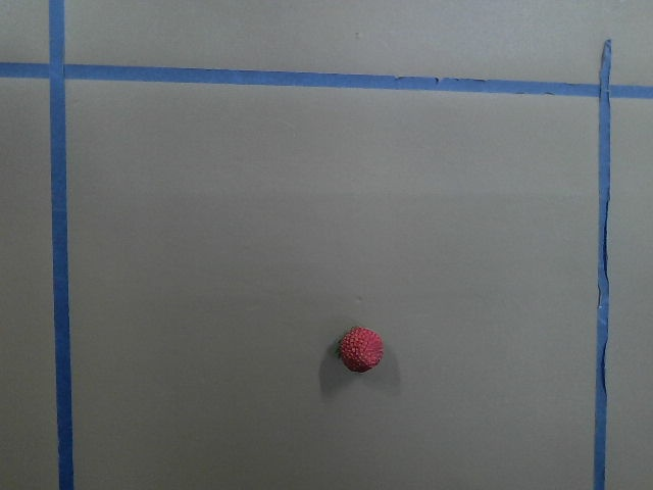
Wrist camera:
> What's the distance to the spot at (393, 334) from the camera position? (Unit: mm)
351 millimeters
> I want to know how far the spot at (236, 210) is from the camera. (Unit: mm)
334 millimeters
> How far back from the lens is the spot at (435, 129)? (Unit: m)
0.351 meters
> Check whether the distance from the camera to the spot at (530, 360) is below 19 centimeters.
no
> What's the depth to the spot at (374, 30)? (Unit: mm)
343 millimeters
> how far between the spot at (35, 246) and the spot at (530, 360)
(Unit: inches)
14.4 inches
